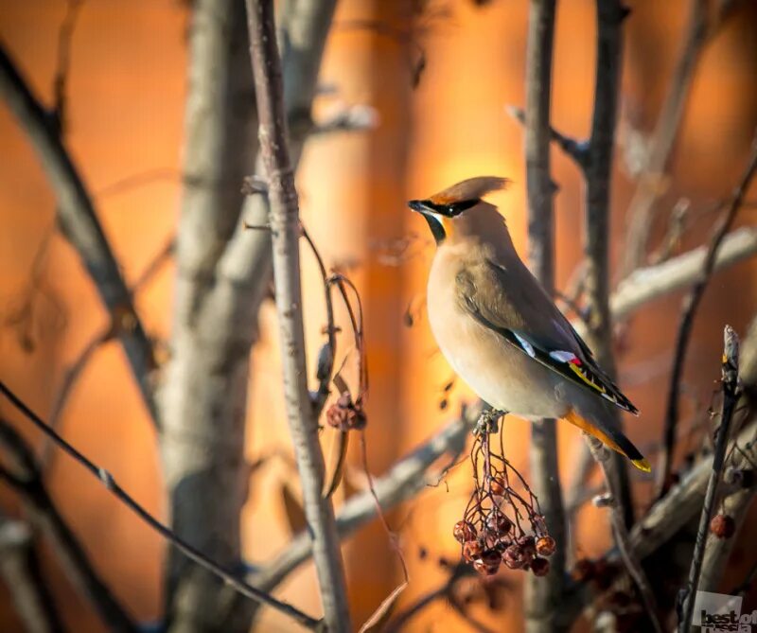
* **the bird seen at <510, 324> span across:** 5.9 centimeters.
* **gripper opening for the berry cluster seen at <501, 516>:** 4.3 centimeters.
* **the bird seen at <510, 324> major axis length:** 17.6 centimeters.
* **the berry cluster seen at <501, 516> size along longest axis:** 7.2 centimeters.
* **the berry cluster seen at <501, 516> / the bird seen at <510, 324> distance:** 9.6 centimeters.
